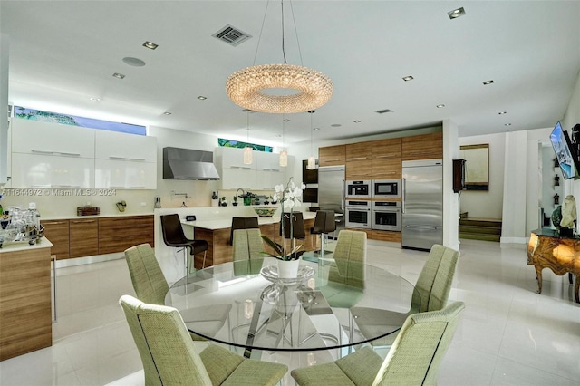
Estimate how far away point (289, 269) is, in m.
2.04
